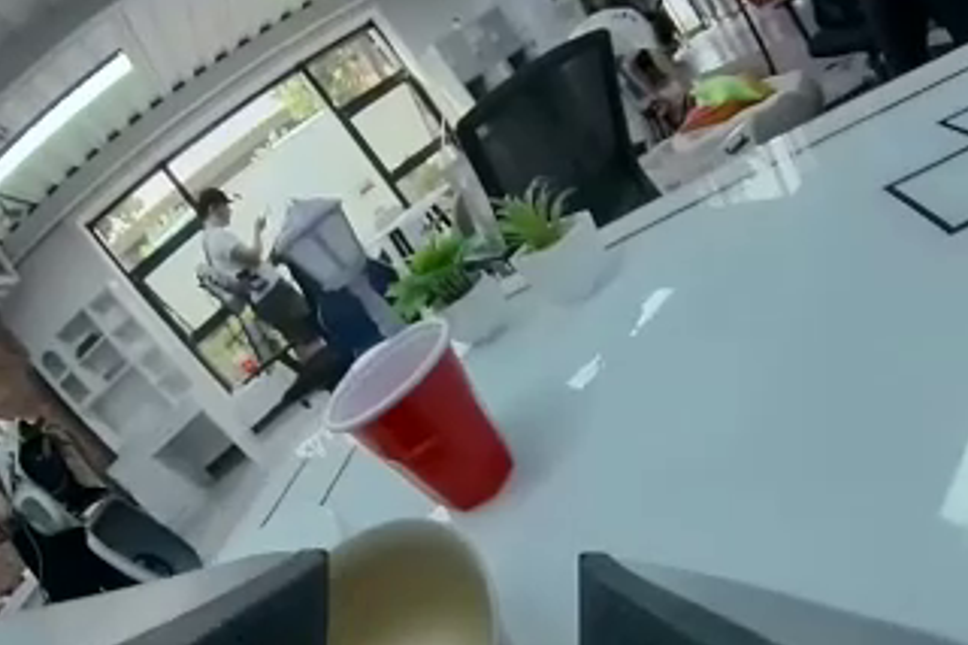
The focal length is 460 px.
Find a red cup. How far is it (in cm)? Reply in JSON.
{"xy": [409, 404], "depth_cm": 18.7}
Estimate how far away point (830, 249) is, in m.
0.187
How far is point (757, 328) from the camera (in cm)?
18.6
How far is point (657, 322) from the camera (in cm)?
24.1
